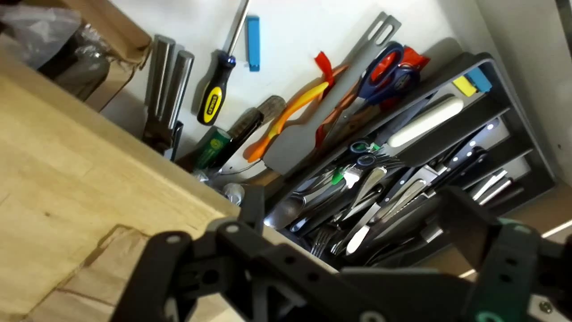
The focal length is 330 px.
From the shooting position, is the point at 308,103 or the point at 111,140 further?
the point at 308,103

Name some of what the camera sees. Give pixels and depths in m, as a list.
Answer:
- dark cutlery tray (518, 102): 0.436 m
- blue clip (254, 42): 0.385 m

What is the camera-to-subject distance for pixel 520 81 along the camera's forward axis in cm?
40.8

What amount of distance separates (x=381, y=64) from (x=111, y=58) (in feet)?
1.021

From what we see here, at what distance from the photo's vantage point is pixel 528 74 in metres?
0.384

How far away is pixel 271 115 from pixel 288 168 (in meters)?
0.087

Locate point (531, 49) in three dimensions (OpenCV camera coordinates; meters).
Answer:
(0.257, -0.120, 0.349)

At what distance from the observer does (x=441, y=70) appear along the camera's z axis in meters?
0.419

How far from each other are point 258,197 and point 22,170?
21.9 cm

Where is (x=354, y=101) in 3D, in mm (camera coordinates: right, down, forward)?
(87, -80, 435)

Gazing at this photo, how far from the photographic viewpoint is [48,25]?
0.294 meters

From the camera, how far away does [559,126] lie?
0.406 m

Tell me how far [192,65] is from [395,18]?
0.241 m

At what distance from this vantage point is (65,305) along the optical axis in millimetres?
351

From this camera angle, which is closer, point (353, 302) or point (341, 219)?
point (353, 302)

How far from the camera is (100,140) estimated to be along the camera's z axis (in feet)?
0.798

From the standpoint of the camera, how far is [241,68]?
1.346ft

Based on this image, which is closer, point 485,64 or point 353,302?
point 353,302
